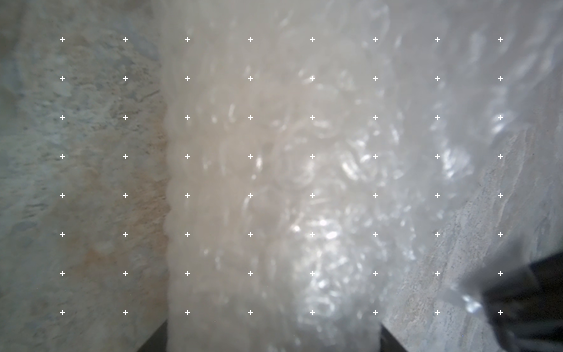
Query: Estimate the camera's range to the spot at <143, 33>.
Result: 7.4 cm
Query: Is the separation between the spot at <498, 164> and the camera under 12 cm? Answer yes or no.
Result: no
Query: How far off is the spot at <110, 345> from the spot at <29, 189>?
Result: 5.9 cm
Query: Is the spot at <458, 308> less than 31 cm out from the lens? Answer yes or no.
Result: yes
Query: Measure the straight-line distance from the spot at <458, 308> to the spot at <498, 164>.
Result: 12.1 cm
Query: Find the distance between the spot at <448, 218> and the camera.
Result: 16.4 cm
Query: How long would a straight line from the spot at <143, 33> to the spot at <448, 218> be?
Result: 21.1 cm
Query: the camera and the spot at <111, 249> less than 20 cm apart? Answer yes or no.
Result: yes
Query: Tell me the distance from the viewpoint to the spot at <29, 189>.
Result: 6.4 cm
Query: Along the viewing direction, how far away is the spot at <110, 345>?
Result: 7.7 cm
